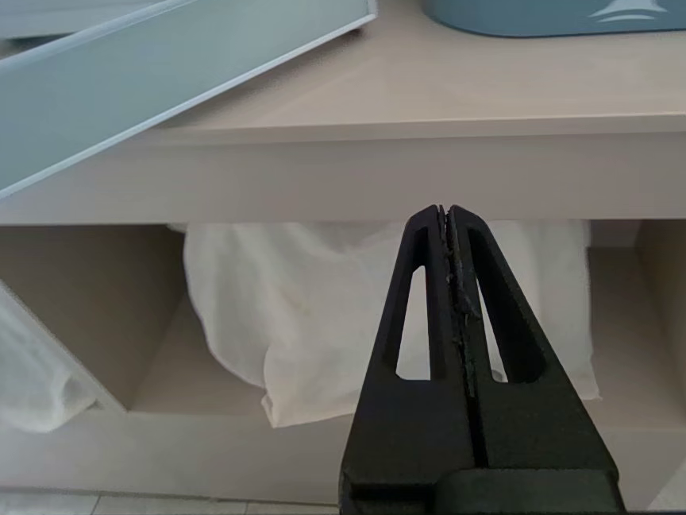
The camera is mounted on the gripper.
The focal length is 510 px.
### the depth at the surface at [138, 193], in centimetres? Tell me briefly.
The camera is separated from the surface at [138, 193] by 46 cm.

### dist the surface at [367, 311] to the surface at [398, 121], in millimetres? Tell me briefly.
The 3D distance between the surface at [367, 311] and the surface at [398, 121] comes to 354 mm.

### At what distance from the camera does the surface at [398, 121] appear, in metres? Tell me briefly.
The estimated depth of the surface at [398, 121] from the camera is 0.36 m.

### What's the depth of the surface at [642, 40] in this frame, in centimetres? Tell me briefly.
The camera is separated from the surface at [642, 40] by 40 cm.

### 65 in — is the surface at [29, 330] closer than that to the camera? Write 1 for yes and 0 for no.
1

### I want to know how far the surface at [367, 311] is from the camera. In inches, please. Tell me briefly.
Looking through the camera, the surface at [367, 311] is about 27 in away.

